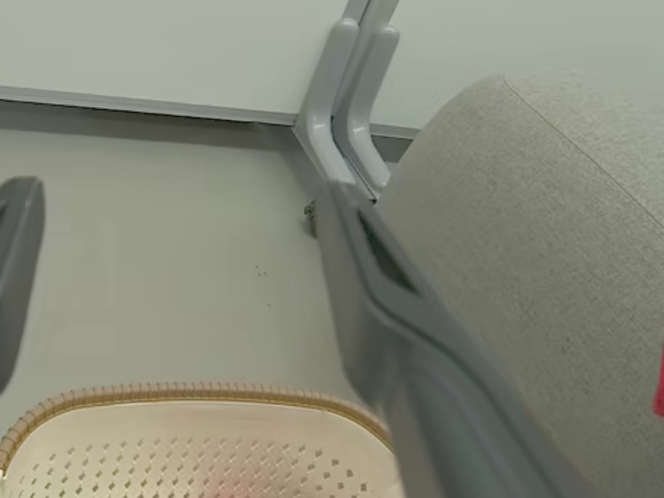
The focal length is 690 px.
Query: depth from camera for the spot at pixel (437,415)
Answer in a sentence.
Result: The spot at pixel (437,415) appears at a camera distance of 7.6 cm.
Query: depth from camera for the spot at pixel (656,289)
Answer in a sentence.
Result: The spot at pixel (656,289) appears at a camera distance of 51.4 cm.
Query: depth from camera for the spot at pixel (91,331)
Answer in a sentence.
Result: The spot at pixel (91,331) appears at a camera distance of 67.1 cm.
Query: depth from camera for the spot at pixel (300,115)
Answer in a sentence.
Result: The spot at pixel (300,115) appears at a camera distance of 98.9 cm.
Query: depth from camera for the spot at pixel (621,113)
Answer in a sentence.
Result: The spot at pixel (621,113) appears at a camera distance of 62.4 cm.
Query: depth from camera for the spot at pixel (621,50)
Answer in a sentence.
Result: The spot at pixel (621,50) appears at a camera distance of 114.9 cm.
